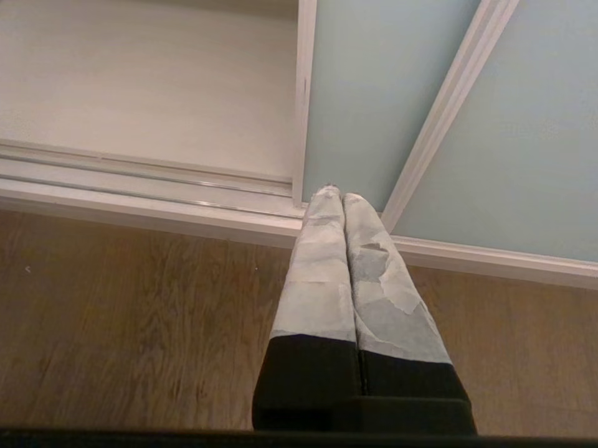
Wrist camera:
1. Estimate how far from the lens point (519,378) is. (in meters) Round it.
Roughly 0.67m from the viewpoint.
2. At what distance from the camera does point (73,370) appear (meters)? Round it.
That's 0.65m.
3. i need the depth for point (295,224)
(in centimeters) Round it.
I'd say 70cm.
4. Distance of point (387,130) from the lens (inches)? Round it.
Around 20in.
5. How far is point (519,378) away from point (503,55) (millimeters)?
~556mm
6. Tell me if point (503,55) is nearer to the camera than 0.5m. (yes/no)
yes
